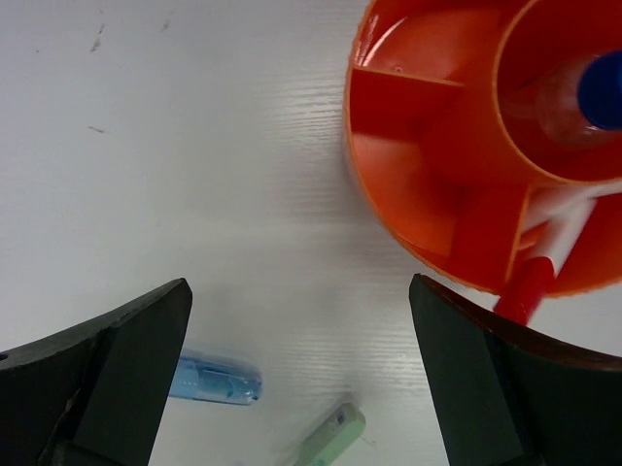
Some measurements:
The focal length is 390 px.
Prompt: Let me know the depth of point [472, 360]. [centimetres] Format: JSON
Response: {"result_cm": 9.2}

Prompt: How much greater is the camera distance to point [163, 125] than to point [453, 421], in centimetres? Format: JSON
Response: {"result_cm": 13.2}

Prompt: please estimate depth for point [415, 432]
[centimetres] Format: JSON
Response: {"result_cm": 25.6}

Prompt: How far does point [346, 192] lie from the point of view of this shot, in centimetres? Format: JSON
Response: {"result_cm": 23.9}

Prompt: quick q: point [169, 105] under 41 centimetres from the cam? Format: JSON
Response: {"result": true}

